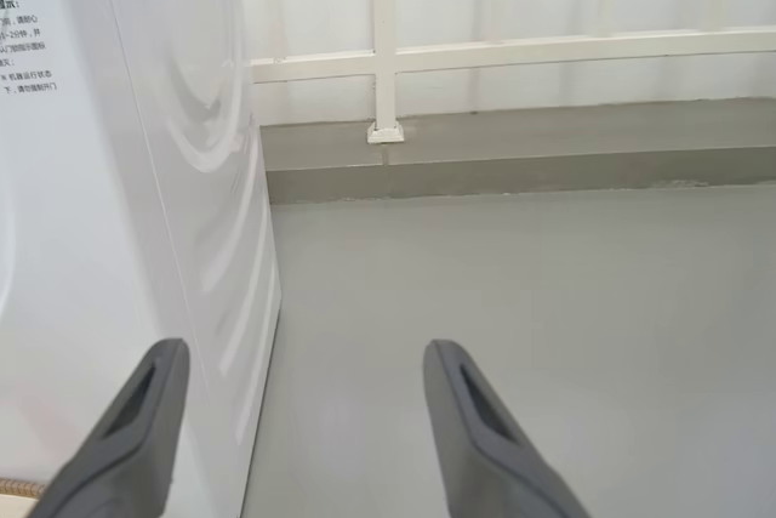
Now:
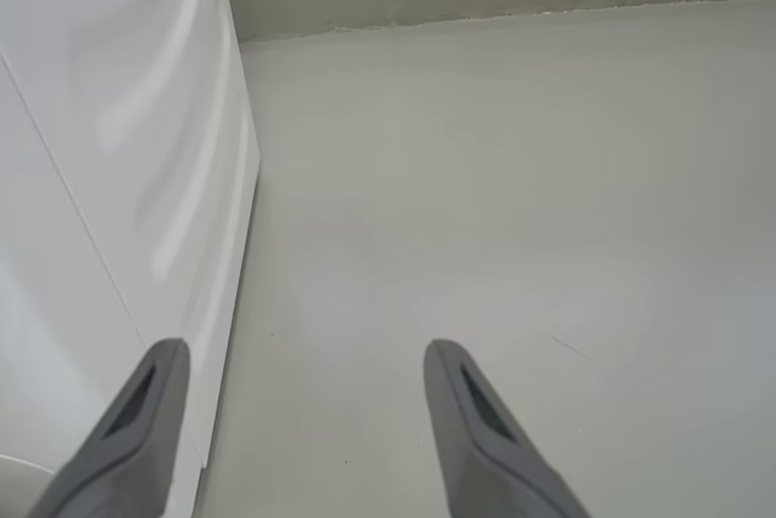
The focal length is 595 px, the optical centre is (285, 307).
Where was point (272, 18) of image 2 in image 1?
[294, 188]
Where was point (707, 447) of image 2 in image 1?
[608, 517]
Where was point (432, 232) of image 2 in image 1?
[412, 356]
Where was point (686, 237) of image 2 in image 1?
[604, 366]
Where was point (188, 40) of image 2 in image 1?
[244, 222]
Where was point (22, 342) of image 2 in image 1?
hidden
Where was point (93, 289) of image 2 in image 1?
[193, 376]
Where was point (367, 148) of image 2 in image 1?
[366, 291]
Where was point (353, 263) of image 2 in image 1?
[352, 378]
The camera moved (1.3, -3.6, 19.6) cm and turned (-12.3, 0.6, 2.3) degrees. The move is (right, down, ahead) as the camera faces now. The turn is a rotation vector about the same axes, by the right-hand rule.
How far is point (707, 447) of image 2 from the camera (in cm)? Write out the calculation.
Match in image 1: (608, 517)
Lens distortion: too large to triangulate
Depth ~ 44.0 cm
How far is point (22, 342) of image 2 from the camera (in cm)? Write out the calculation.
Match in image 1: hidden, so can't triangulate
Depth ~ 26.4 cm
